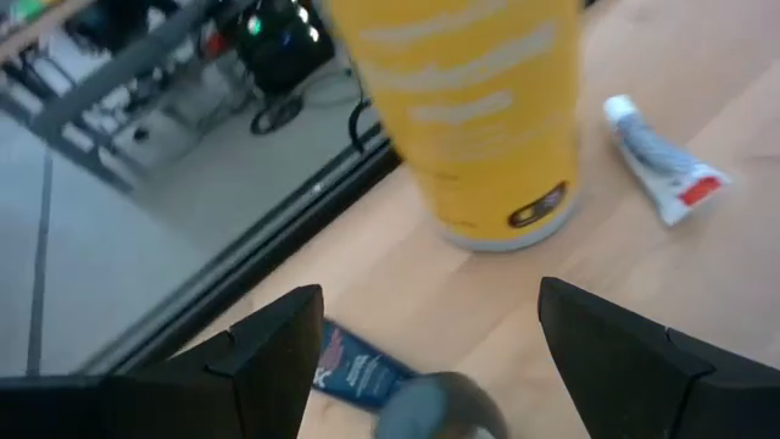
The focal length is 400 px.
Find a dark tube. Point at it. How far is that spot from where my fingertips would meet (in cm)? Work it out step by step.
Where the fingertips would meet: pixel (429, 293), depth ≈ 11.0 cm
Dark tube: pixel (365, 373), depth ≈ 22.1 cm
Ahead = object depth - fingertip depth = 22.1 - 11.0 = 11.1 cm
Right of the fingertips ≈ -2.6 cm
Down from the fingertips ≈ 6.5 cm
Distance = √(ahead² + right² + down²) = √(11.1² + (-2.6)² + 6.5²) = 13.1 cm
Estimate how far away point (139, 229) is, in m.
2.061
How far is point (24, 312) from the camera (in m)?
2.003
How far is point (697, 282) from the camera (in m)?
0.207
